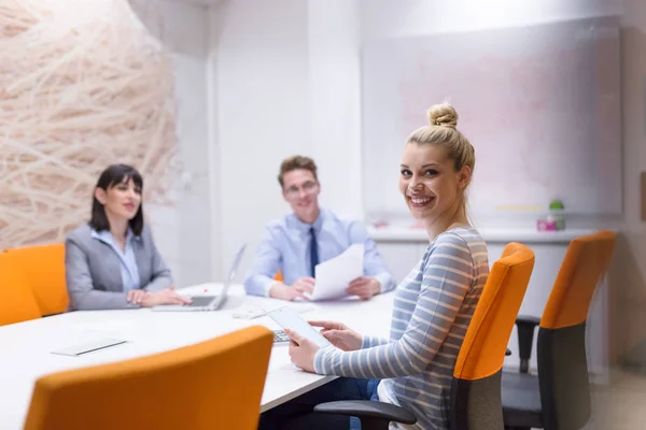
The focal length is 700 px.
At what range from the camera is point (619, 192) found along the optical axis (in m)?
2.23

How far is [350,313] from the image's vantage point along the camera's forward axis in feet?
8.70

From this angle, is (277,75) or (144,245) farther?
(277,75)

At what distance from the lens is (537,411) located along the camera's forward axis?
2.24m

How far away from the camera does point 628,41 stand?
2.19 m

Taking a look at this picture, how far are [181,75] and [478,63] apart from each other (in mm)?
2102

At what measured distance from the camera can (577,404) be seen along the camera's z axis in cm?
227

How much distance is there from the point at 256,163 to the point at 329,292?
2.50 metres

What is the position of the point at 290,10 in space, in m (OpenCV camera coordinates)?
(-0.23, -1.44, 4.94)

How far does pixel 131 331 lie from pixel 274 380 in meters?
0.78

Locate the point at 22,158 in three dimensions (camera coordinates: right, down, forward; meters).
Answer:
(-1.64, -0.31, 3.84)

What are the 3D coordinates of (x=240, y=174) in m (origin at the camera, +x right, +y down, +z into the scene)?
(-0.61, -0.30, 5.23)

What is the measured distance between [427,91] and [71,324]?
2.77 meters

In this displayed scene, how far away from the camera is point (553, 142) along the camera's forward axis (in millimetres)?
4008

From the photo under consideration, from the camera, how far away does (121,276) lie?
3.10 m

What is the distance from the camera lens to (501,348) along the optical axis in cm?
178

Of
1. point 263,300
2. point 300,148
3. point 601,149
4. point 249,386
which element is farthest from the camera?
point 300,148

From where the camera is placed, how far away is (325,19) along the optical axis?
4824mm

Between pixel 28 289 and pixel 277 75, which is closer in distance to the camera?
pixel 28 289

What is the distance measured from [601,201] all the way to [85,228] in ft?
6.91

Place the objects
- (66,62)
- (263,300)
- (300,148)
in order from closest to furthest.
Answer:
(263,300) → (66,62) → (300,148)

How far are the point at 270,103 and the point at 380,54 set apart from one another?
92 cm

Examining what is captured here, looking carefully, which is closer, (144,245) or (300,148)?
(144,245)
